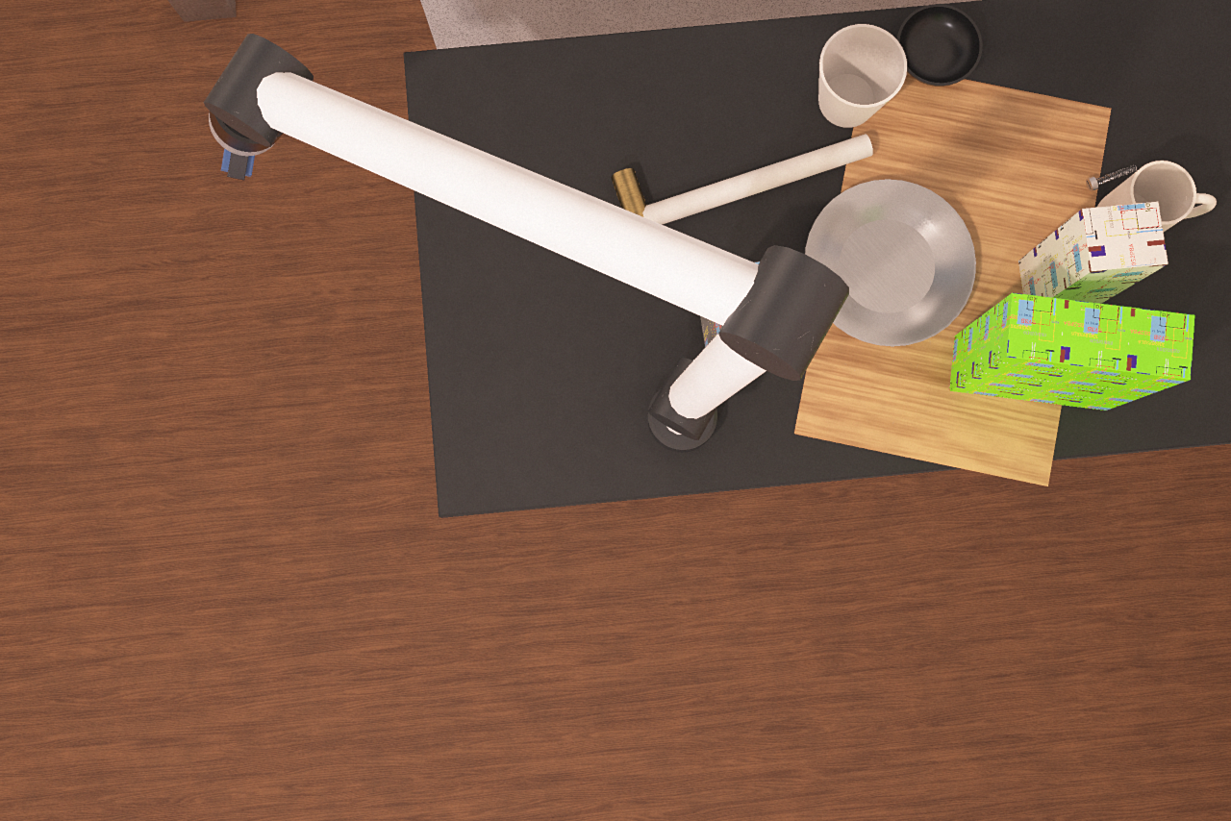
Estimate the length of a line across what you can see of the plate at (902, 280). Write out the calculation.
True size ≈ 18.1 cm
Opposite edges: (862, 183), (926, 338)
Size in pixels = √((926 - 862)² + (338 - 183)²) = 168 px
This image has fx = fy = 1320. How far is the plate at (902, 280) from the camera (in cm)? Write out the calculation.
Depth = focal length × true size / size in pixels = 1320 × 18.1 / 168 = 142.2 cm
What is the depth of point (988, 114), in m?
1.459
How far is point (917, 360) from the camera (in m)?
1.422
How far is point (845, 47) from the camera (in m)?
1.406
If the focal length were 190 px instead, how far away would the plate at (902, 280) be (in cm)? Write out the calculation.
Depth = focal length × true size / size in pixels = 190 × 18.1 / 168 = 20.5 cm
